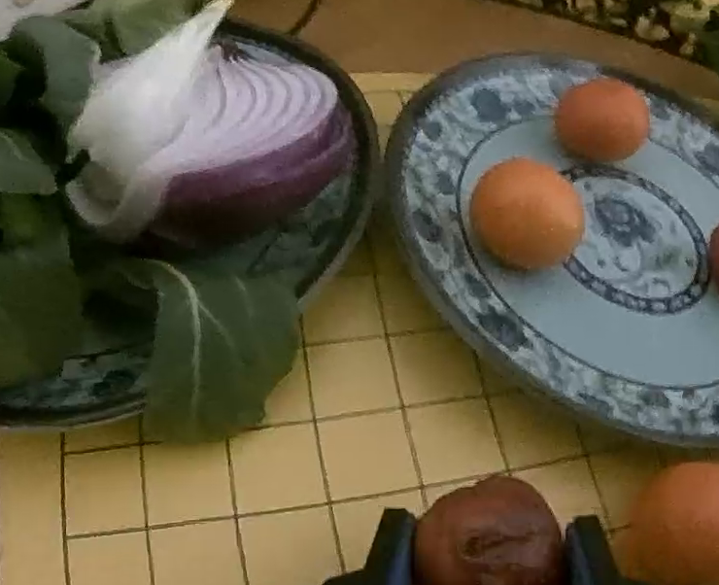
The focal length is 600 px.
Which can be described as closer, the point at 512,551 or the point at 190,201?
the point at 512,551

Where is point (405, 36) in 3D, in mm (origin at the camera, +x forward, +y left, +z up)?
(275, -17, 127)

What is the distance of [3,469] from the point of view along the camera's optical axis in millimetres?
140

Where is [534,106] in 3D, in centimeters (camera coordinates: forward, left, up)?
(22.6, -6.7, 7.7)

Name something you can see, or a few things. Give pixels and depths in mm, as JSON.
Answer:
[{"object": "blue patterned plate", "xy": [608, 400], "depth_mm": 148}, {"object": "yellow grid mat", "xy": [278, 493], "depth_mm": 142}, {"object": "red onion", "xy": [220, 172], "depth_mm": 130}]

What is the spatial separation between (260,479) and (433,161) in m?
0.117

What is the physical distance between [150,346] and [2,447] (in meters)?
0.054

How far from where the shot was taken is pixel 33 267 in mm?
107

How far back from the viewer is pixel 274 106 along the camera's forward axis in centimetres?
14.6

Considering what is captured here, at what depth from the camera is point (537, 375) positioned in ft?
0.483

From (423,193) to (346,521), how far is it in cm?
10.2

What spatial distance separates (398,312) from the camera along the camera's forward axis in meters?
0.174

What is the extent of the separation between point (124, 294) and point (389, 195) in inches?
3.08

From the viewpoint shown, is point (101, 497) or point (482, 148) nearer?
point (101, 497)

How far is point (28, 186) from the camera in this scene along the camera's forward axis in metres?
0.101

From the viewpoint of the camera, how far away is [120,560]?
0.424ft

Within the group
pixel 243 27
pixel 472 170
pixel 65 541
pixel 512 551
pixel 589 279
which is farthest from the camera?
pixel 243 27

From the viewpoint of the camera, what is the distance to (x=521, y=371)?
144 millimetres
